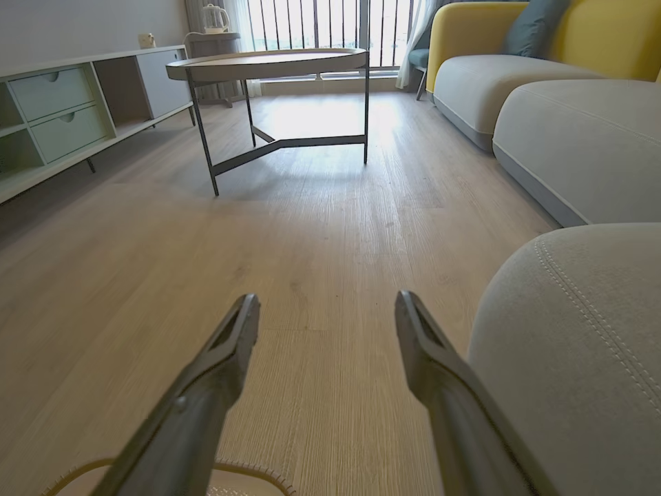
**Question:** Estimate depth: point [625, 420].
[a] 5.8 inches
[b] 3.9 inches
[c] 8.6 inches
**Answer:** [c] 8.6 inches

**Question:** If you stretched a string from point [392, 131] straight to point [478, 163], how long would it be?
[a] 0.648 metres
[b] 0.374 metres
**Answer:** [a] 0.648 metres

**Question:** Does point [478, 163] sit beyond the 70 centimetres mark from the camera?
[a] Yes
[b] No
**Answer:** [a] Yes

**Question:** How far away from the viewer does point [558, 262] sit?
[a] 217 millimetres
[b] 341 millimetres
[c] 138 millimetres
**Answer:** [b] 341 millimetres

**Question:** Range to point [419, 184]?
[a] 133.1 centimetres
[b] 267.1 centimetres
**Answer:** [a] 133.1 centimetres

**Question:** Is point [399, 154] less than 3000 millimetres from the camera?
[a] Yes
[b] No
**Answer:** [a] Yes

